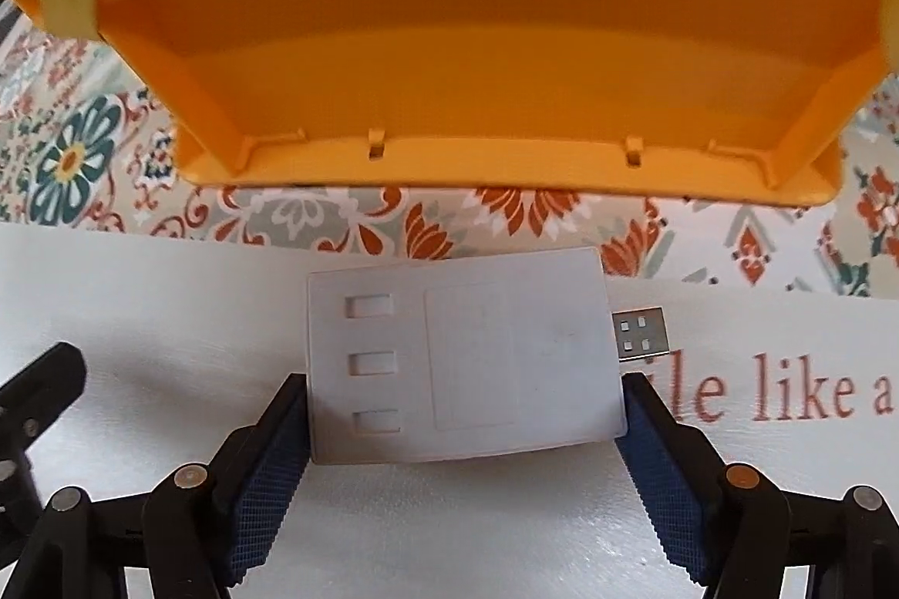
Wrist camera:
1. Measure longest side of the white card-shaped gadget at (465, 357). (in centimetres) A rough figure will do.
I'd put the white card-shaped gadget at (465, 357) at 7 cm.
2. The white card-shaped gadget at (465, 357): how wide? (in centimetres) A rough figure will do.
5 cm or so.
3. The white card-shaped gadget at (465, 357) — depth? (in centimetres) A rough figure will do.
The depth is 11 cm.
